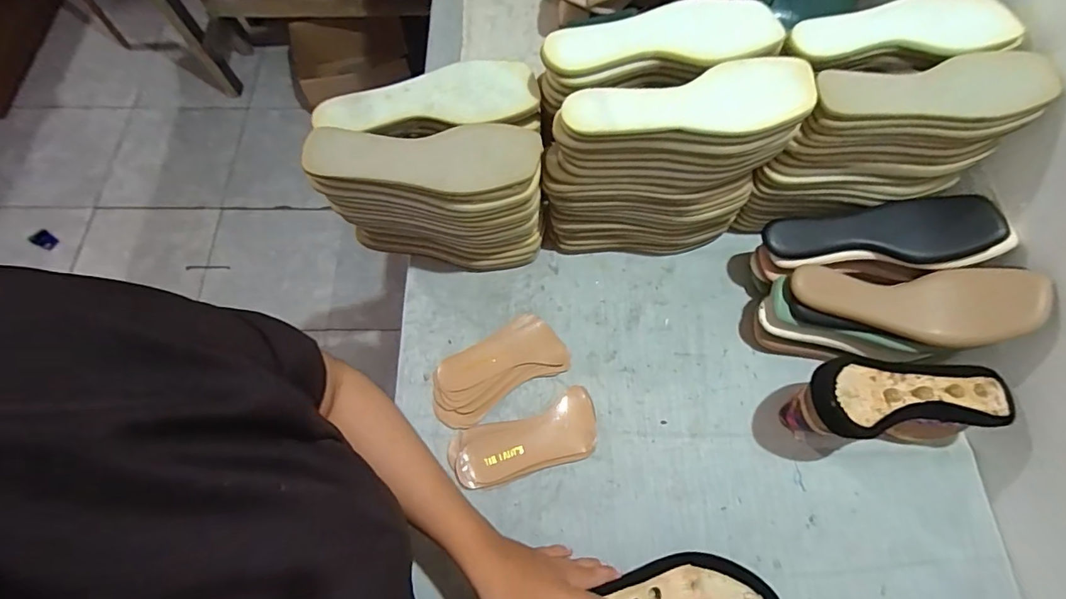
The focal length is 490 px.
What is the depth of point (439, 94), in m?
0.533
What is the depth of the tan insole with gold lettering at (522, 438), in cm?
57.5
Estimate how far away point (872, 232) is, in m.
0.553
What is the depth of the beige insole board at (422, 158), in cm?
50.7
